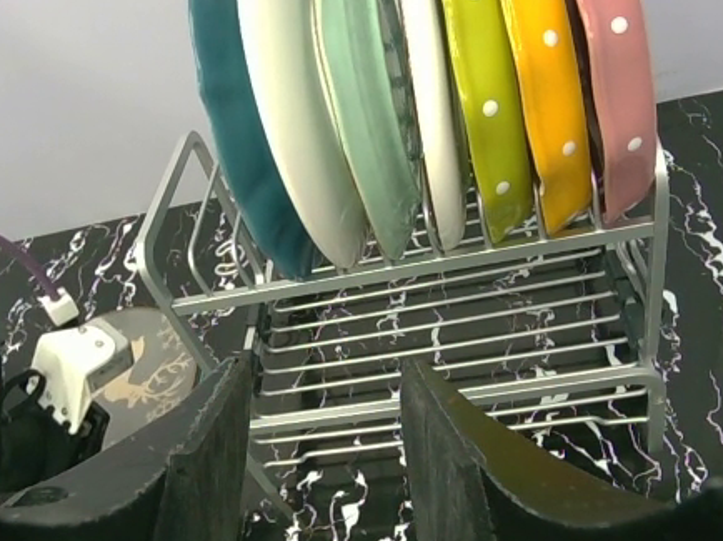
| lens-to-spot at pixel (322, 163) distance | 323 mm |
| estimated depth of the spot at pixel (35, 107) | 762 mm |
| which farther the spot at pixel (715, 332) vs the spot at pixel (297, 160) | The spot at pixel (715, 332) |
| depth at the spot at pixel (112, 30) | 692 mm |
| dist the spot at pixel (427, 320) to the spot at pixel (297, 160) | 331 mm |
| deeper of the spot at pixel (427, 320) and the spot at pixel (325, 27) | The spot at pixel (427, 320) |
